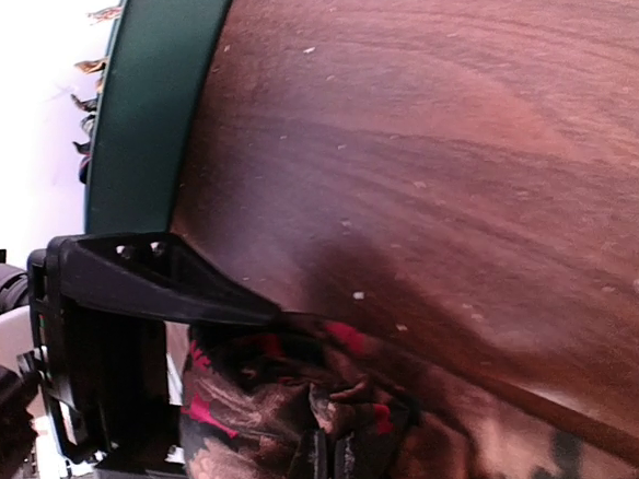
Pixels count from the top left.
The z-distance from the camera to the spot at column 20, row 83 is 0.45 meters.
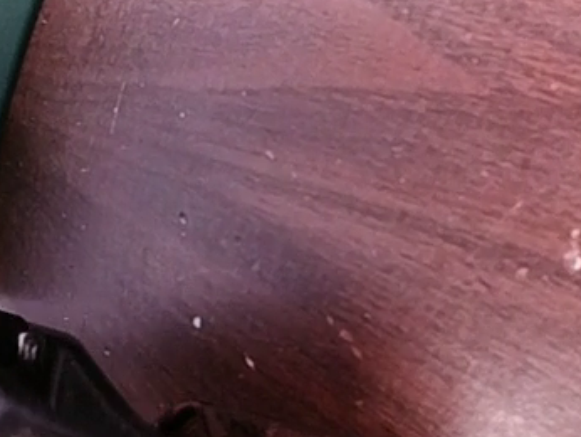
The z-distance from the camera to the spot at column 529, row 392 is 0.08 meters.
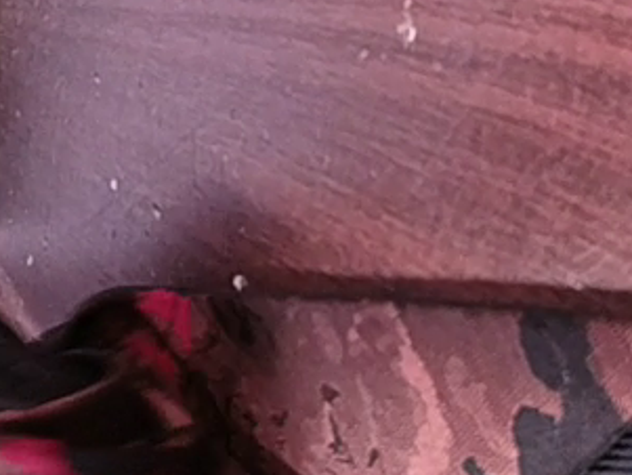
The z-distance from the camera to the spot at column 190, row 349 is 0.13 meters.
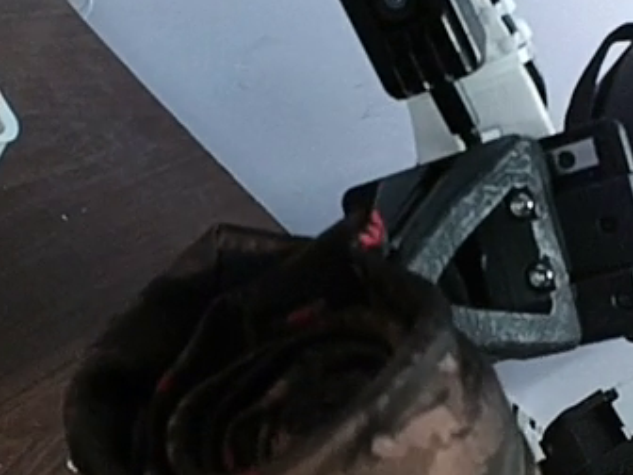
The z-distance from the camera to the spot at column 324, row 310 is 0.12 meters.
